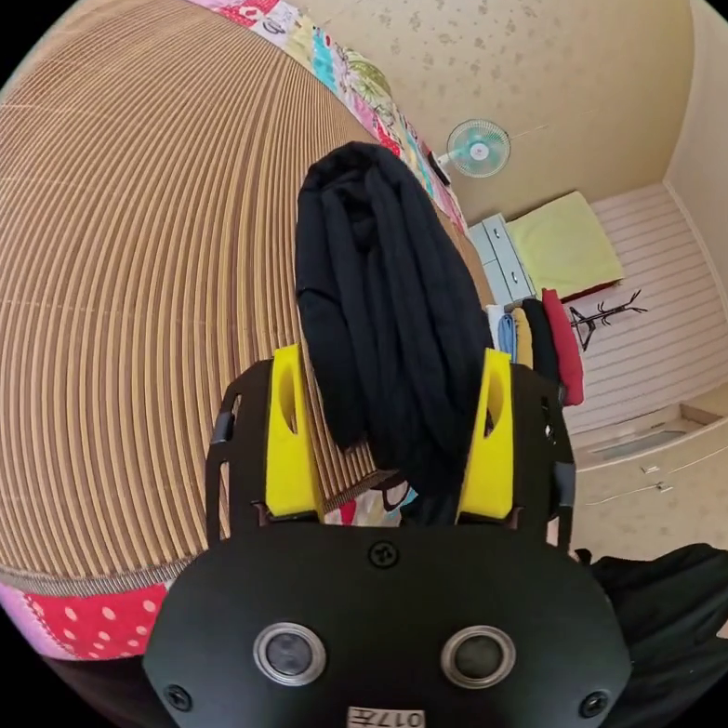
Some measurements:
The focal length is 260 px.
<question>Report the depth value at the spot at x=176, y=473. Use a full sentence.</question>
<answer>In this image, the depth of the spot at x=176, y=473 is roughly 11.7 centimeters.</answer>
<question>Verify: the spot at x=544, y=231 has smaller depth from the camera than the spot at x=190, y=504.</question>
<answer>no</answer>
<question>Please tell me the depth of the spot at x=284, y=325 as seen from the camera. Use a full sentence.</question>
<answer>Relative to the camera, the spot at x=284, y=325 sits at a depth of 20.7 centimeters.</answer>
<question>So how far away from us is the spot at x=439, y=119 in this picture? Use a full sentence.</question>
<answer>Measured from the camera, the spot at x=439, y=119 is 102.6 centimeters away.</answer>
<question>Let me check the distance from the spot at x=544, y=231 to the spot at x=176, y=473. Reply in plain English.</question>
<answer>Straight-line distance, the spot at x=544, y=231 to the spot at x=176, y=473: 257.3 centimeters.</answer>
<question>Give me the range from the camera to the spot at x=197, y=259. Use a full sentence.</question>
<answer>The photo places the spot at x=197, y=259 at a depth of 15.8 centimeters.</answer>
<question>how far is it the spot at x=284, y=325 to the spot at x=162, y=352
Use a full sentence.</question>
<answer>In the real scene, the spot at x=284, y=325 and the spot at x=162, y=352 are separated by 9.7 centimeters, point to point.</answer>
